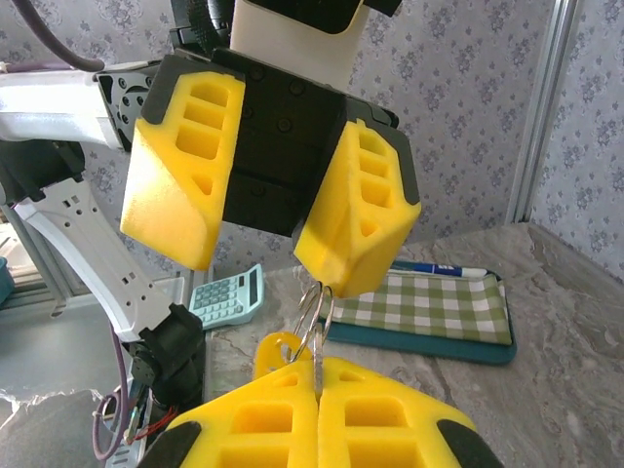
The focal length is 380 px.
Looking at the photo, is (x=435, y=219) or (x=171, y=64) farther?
(x=435, y=219)

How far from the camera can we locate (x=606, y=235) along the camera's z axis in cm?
70.6

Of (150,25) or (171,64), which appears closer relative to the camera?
(171,64)

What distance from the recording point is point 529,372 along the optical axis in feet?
1.75

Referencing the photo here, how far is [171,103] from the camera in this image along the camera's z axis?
4.08 inches

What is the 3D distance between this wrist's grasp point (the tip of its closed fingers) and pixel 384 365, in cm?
50.8

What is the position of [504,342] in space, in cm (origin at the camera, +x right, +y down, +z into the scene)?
(28.5, 16.1, 56.4)

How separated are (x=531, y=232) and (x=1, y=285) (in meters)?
1.12

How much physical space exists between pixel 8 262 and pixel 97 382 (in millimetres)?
521

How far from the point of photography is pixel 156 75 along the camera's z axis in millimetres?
109

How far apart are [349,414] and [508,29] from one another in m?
0.83

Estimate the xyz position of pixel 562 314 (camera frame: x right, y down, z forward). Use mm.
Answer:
(409, 132, 620)

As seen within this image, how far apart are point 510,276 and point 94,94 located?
2.330 feet

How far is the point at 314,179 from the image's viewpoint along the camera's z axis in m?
0.16

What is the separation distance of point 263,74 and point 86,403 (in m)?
0.60

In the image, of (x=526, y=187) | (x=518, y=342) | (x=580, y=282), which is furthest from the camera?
(x=526, y=187)

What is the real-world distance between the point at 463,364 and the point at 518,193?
1.669 feet

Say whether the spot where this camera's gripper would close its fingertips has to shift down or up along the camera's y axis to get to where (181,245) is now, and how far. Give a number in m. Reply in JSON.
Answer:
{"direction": "up", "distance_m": 0.033}

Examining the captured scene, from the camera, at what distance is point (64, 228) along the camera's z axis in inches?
15.96

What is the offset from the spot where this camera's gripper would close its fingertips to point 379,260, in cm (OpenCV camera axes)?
(1.8, -2.8, 1.7)

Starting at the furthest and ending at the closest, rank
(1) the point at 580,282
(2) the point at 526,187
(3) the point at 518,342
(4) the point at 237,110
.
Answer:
(2) the point at 526,187
(1) the point at 580,282
(3) the point at 518,342
(4) the point at 237,110

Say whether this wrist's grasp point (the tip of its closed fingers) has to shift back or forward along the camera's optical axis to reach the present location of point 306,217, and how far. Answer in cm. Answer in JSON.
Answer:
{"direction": "forward", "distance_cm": 6.3}

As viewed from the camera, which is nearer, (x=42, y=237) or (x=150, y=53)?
(x=150, y=53)

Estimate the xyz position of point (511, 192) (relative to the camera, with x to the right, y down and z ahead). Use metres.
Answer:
(0.467, -0.099, 0.892)

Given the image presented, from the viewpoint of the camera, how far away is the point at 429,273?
0.72 meters

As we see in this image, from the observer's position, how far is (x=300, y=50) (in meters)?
0.14

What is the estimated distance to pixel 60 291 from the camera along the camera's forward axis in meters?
0.75
